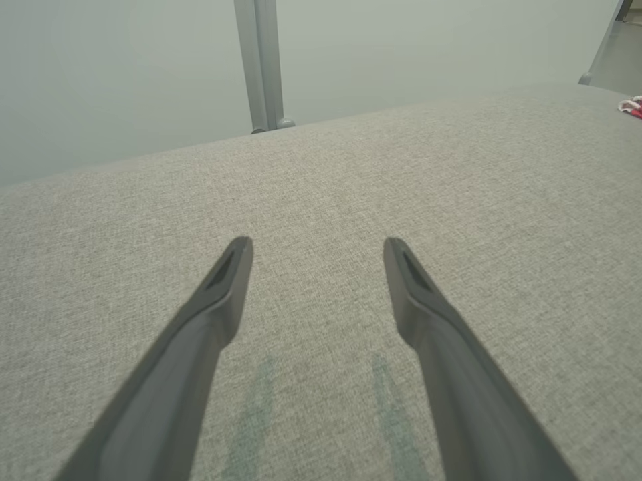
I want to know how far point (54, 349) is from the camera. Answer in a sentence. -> Seen from the camera, point (54, 349) lies at a depth of 14.1 centimeters.
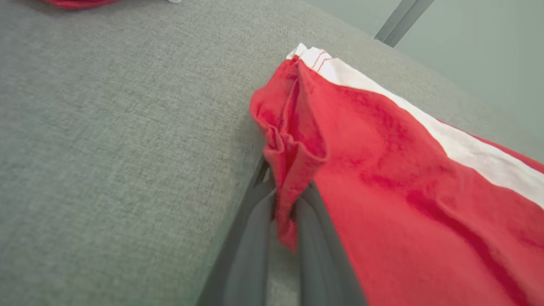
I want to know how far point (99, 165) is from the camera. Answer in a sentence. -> Seen from the camera, point (99, 165) lies at a depth of 10.4 centimeters.
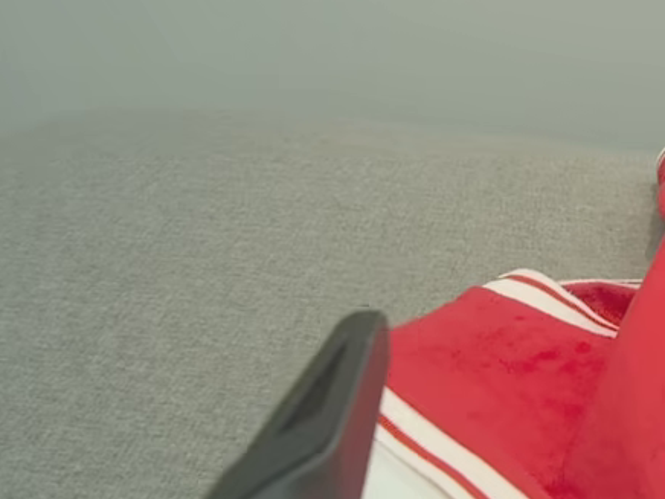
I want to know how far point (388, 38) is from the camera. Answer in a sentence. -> Seen from the camera, point (388, 38) lies at a depth of 78.3 centimeters.
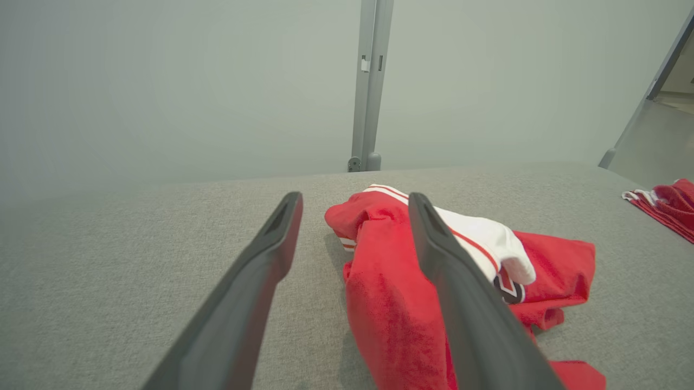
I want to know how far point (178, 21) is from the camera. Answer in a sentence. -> Seen from the camera, point (178, 21) lies at a depth of 50.2 centimeters.
